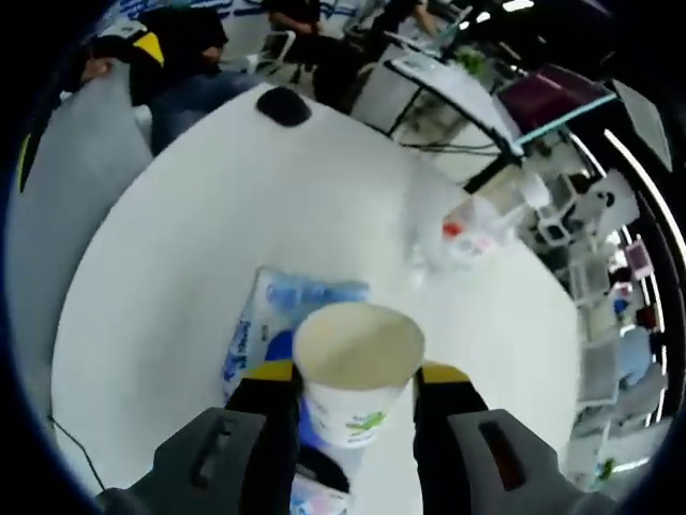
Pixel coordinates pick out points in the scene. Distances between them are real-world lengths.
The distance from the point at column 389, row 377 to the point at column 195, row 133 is 35.7 cm.
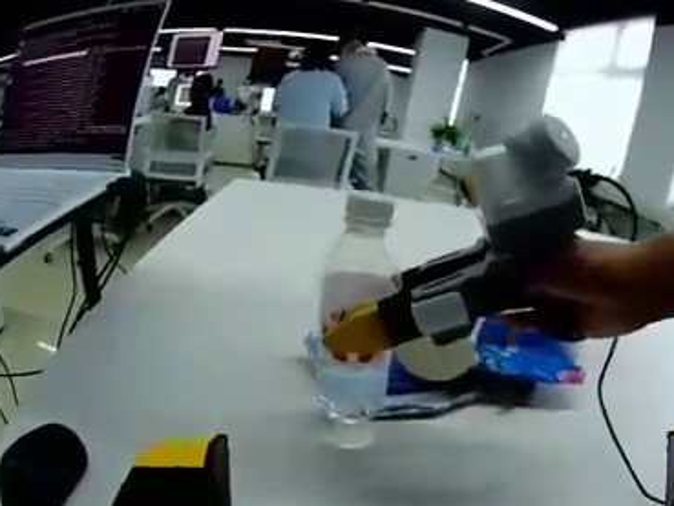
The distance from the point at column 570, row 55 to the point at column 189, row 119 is 407.0 cm.
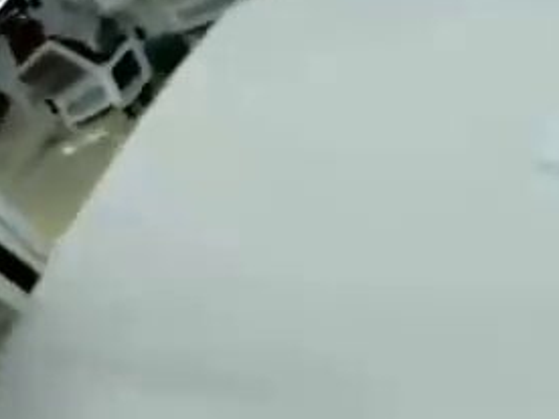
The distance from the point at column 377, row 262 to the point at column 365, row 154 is 9.6 cm.
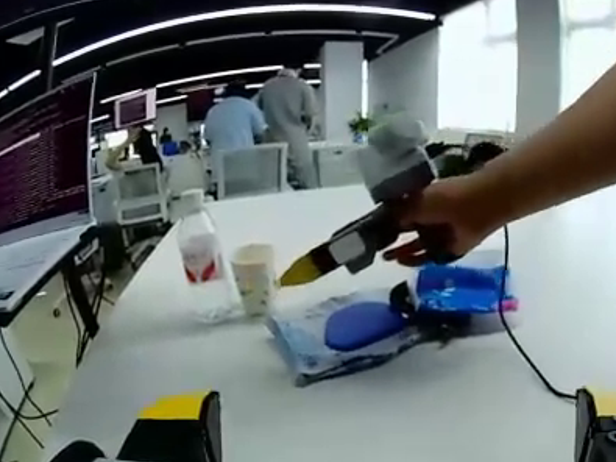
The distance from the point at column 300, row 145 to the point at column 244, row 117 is 59.0 cm.
